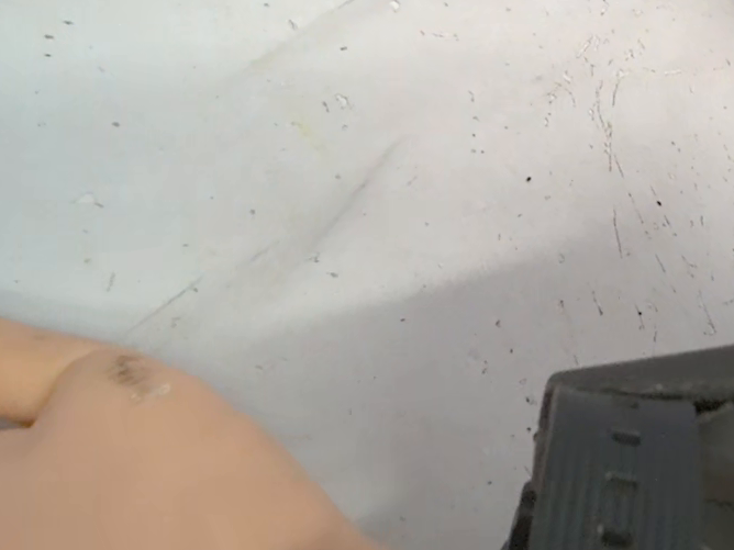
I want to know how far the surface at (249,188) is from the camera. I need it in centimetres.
23.6
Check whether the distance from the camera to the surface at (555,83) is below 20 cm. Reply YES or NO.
NO
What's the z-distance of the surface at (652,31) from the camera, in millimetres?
327
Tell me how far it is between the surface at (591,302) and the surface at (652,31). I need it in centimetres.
15.7
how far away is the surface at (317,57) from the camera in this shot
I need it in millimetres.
267
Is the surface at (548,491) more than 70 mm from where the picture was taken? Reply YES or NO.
YES
